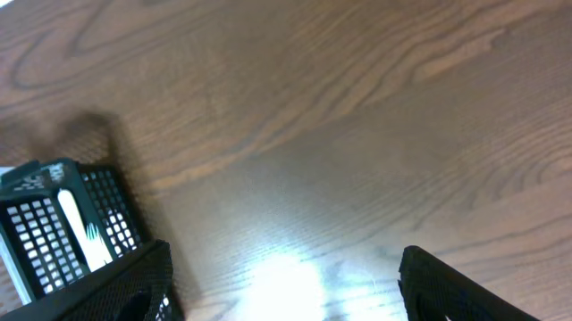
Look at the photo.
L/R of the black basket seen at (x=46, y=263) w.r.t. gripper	left
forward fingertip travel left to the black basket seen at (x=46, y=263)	21.5 centimeters
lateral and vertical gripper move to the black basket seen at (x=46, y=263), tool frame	left: 31.5 centimeters and down: 21.3 centimeters
